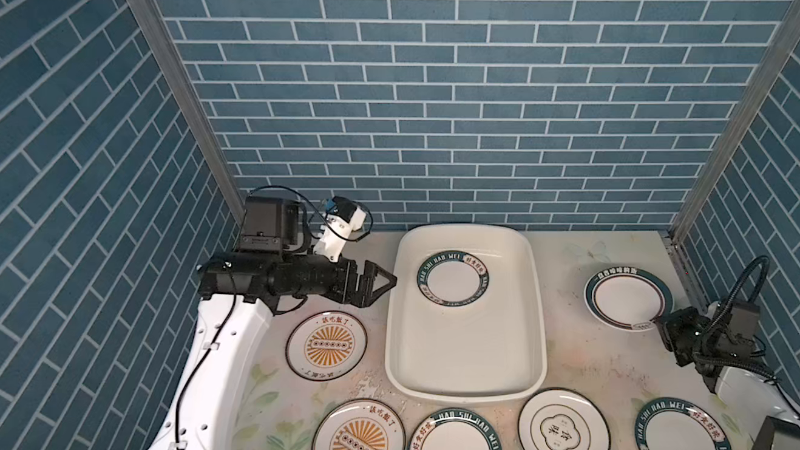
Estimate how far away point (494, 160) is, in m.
1.09
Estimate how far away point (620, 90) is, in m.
0.96
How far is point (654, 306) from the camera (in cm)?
95.6
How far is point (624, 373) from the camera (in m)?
0.97
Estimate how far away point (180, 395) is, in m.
0.43
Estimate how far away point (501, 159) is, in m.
1.09
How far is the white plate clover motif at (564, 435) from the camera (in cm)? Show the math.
Edge pixels: (517, 435), (610, 435)
True size ≈ 18.4 cm
Size in the image = 610 - 517 = 93 px
Focal length ≈ 450 px
Distance from the camera = focal length * true size / size in the image = 450 * 18.4 / 93 = 89.0 cm
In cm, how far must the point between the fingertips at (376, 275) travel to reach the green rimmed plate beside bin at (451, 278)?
41.0
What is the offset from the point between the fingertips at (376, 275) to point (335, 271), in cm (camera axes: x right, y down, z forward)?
-4.2, -0.6, -9.3
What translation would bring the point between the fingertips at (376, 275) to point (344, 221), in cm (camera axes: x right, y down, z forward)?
-3.1, -7.8, -9.0
